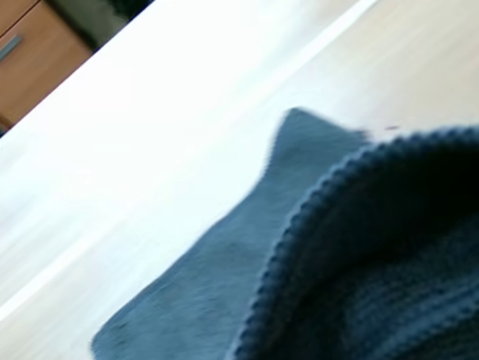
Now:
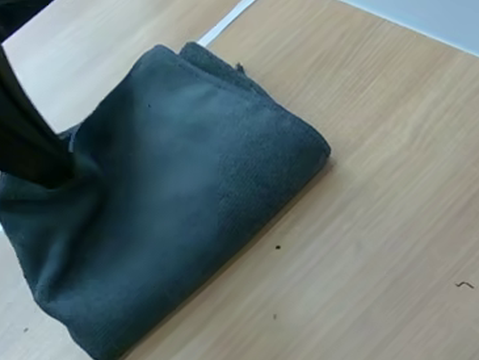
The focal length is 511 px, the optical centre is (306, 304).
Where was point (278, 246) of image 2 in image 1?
hidden
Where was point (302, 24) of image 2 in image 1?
[464, 11]
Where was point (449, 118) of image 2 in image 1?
out of view
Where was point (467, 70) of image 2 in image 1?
out of view
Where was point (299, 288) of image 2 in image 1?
out of view
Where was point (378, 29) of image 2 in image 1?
out of view
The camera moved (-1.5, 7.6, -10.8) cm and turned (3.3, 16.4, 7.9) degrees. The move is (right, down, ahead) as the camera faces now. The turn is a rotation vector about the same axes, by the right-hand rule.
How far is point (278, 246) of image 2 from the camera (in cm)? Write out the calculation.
Same point in image 1: hidden, so can't triangulate
Depth by eye: about 33.3 cm
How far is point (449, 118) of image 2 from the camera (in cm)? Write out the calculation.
Same point in image 1: out of view, so can't triangulate
Depth by eye: about 34.2 cm
